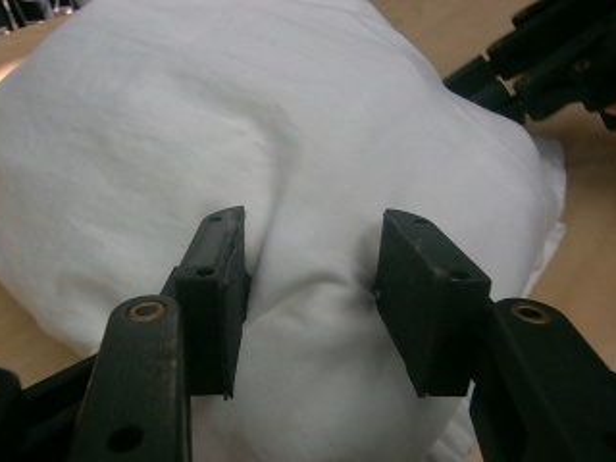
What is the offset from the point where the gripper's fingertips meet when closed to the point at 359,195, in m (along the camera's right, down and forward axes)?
(0.015, -0.018, 0.014)

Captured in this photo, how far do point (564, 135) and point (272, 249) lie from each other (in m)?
0.219

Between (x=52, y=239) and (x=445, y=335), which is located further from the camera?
(x=52, y=239)

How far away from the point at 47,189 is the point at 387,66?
0.437 feet

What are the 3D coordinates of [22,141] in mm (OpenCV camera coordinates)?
(-104, -32, 143)

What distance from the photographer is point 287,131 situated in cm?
13.7

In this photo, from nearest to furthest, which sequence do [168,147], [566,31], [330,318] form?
[330,318]
[168,147]
[566,31]

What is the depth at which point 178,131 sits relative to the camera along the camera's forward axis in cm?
13.5

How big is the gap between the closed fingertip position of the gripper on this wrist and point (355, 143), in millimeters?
45

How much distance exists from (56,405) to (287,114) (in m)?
0.107

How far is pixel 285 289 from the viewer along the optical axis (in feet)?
0.352

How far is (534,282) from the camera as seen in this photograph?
0.594ft

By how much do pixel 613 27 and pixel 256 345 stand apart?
0.184 meters

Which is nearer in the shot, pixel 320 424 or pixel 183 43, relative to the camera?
pixel 320 424

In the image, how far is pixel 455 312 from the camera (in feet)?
0.248

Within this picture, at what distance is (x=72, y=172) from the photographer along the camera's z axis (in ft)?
0.437

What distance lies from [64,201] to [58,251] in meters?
0.017

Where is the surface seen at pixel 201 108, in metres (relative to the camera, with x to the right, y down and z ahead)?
(-0.037, -0.042, 0.142)

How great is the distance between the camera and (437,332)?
0.252 feet

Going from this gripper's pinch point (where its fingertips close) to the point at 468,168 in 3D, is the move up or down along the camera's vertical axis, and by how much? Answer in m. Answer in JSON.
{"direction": "up", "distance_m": 0.029}

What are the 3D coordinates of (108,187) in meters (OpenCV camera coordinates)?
(-0.064, -0.014, 0.129)

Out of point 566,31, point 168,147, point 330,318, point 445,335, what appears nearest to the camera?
point 445,335

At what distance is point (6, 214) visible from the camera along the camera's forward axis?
13.8 cm

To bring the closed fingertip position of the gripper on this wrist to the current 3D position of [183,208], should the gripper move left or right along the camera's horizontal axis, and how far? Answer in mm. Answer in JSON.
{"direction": "left", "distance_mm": 38}

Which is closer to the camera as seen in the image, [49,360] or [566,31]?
[49,360]

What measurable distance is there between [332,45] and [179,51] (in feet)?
0.200

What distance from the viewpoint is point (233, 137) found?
0.447 feet
